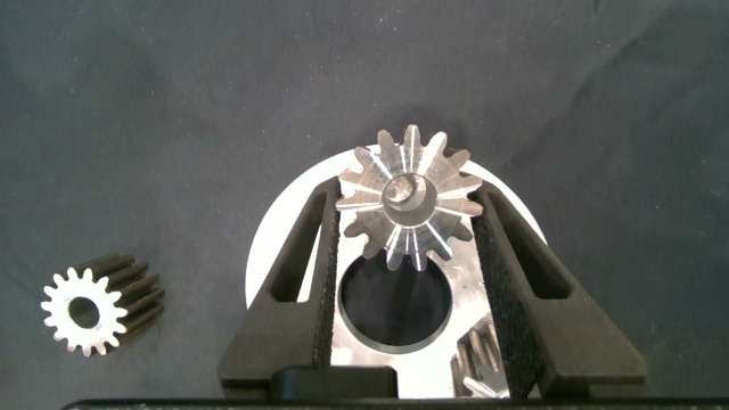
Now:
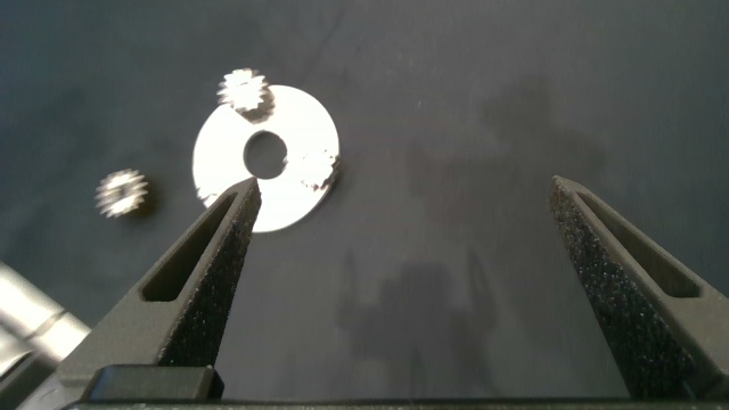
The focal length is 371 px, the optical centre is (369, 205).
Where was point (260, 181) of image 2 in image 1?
[368, 347]
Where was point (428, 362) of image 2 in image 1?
out of view
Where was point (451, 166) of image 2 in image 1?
out of view
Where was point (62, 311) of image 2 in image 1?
out of view
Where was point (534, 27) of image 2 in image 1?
out of view
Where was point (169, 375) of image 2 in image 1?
on the gripper
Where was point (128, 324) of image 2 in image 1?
on the gripper
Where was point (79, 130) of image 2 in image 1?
out of view
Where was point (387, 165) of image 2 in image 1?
hidden
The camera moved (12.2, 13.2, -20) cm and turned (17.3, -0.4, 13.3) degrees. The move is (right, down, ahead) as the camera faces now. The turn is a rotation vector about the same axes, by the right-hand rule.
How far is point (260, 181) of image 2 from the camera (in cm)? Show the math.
Match in image 1: (368, 347)
Lens distortion: small
Without the rotation = (368, 347) rotated by (-17.3, 0.4, -13.3) degrees = (424, 491)
Parallax in y = 491 - 181 = 310 px
Pixels from centre = 491 - 205 = 286 px
Depth = (focal length * move down - pixels from centre * move ahead) / parallax = (371 * 13.2 - 286 * (-20)) / 310 = (4897.2 - (-5720)) / 310 = 10617.2 / 310 = 34.2 cm
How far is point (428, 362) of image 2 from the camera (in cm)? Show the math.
Match in image 1: out of view, so can't triangulate
Depth by eye ≈ 31.3 cm
